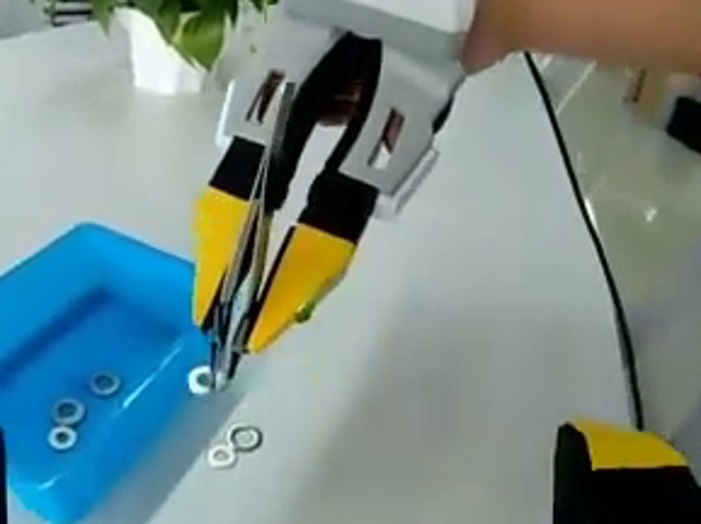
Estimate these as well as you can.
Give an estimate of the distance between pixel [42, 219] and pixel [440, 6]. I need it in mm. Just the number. 373
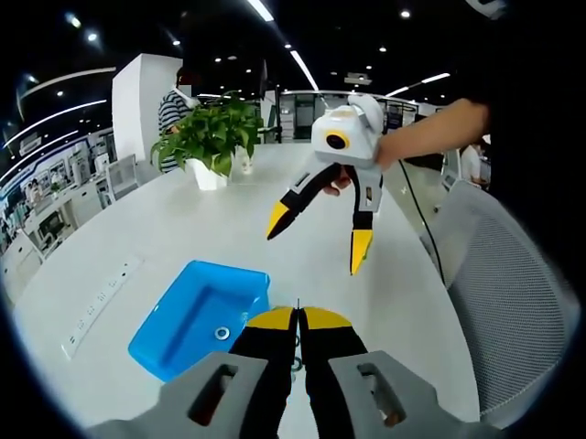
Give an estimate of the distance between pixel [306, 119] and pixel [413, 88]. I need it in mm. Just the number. 3622
